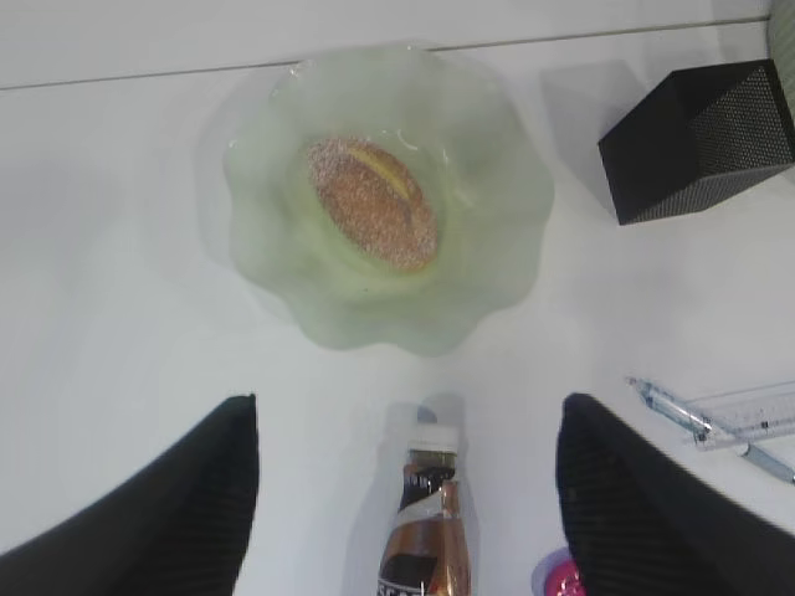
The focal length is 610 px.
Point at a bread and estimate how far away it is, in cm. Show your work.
Pixel: (370, 198)
Edges: (332, 137), (419, 269)
Size in the image = √((419 - 332)² + (269 - 137)²) = 158 px
Actual size ≈ 10.6 cm
Distance from the camera = focal length × actual size / size in the image = 610 × 10.6 / 158 = 40.9 cm
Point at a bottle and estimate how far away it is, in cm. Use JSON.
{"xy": [426, 555], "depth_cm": 36.5}
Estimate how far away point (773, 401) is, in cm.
45.5
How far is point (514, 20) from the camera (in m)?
0.497
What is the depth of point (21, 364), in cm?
40.7
